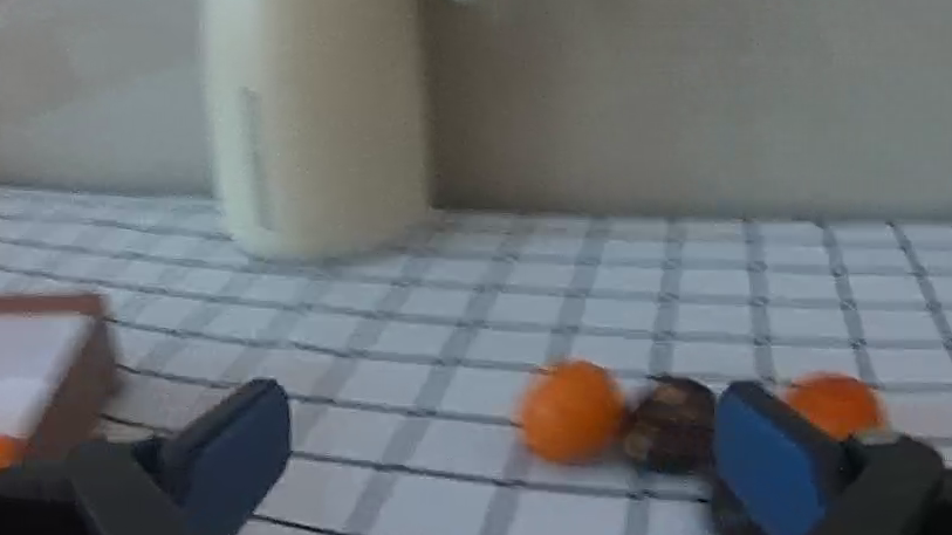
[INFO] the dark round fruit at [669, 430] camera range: 30.2 centimeters.
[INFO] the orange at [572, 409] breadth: 3.9 centimeters.
